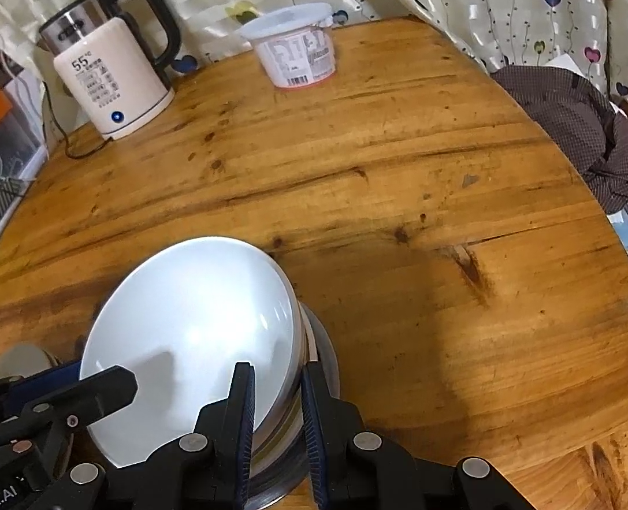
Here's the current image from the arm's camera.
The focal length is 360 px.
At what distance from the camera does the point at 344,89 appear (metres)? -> 0.384 metres
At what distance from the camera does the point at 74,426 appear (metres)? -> 0.101 metres
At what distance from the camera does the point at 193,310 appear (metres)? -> 0.169 metres
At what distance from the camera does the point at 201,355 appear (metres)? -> 0.165 metres
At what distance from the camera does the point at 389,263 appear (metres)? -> 0.230 metres
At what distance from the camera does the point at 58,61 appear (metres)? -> 0.368 metres
